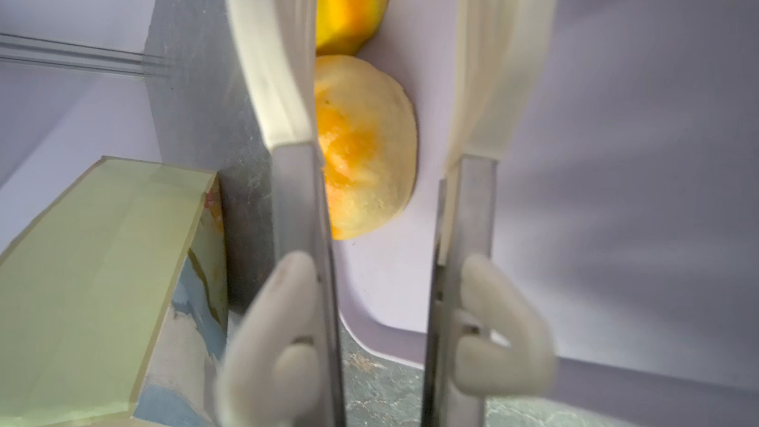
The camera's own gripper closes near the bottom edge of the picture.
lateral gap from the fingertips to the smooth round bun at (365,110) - Left by 0.5 centimeters.
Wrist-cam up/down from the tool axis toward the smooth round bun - Up.
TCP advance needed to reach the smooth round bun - 6.8 centimeters.
